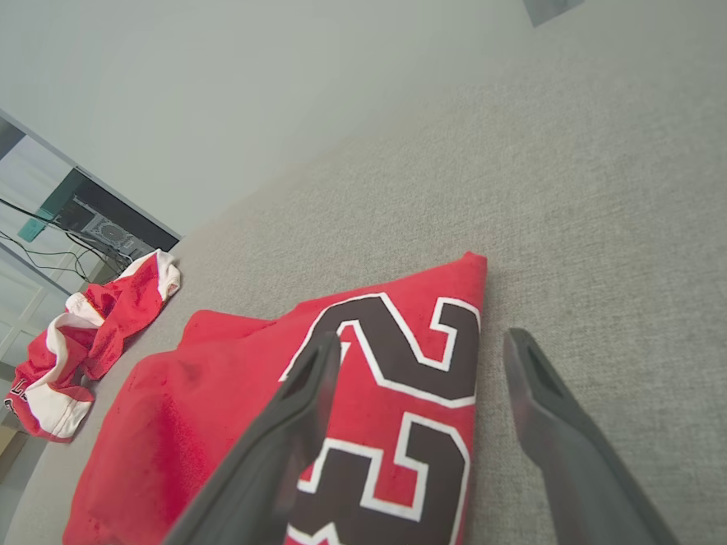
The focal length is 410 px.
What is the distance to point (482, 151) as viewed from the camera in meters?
0.229

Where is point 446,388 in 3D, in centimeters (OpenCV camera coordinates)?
(2.6, 3.7, 12.6)

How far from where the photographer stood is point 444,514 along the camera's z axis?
107 mm

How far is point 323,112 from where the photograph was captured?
73.1cm

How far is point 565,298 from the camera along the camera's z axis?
0.139 meters

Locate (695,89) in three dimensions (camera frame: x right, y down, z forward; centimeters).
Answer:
(14.1, -7.9, 15.5)

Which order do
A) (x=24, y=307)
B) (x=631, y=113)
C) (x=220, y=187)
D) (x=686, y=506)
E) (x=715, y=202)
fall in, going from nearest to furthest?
(x=686, y=506) → (x=715, y=202) → (x=631, y=113) → (x=220, y=187) → (x=24, y=307)

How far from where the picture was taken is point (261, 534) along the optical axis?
6.3 centimetres

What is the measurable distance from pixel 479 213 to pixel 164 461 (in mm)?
183

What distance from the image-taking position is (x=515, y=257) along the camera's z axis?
16.5cm

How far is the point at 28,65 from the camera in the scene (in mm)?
806

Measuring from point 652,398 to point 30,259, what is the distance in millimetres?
1956

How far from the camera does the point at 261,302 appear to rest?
0.294 metres

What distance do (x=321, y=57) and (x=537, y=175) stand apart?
570 millimetres

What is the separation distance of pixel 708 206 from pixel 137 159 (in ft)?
3.403

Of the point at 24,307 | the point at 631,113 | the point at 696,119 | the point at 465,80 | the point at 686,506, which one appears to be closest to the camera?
the point at 686,506

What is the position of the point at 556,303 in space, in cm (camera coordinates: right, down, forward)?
(6.9, 1.2, 14.0)

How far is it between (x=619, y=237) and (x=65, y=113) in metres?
1.066

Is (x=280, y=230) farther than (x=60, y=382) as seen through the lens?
No

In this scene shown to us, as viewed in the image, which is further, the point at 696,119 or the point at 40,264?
the point at 40,264

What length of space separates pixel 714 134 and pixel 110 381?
49.5cm

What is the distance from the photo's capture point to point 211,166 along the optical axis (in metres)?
0.908

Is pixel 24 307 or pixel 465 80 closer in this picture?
pixel 465 80
